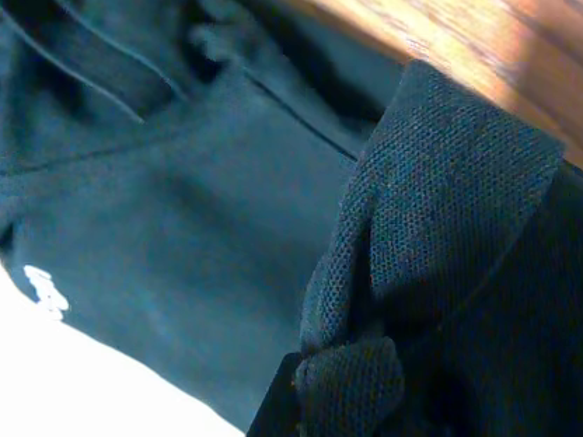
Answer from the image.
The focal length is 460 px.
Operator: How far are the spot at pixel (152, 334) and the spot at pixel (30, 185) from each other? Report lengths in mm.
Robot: about 67mm
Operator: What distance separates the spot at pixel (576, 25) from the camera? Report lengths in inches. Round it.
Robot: about 5in
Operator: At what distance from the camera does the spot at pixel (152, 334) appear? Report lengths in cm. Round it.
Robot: about 18cm
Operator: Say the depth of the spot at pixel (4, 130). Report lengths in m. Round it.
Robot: about 0.15m
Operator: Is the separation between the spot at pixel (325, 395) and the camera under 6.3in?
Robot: yes
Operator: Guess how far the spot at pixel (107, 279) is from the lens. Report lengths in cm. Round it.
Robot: about 17cm
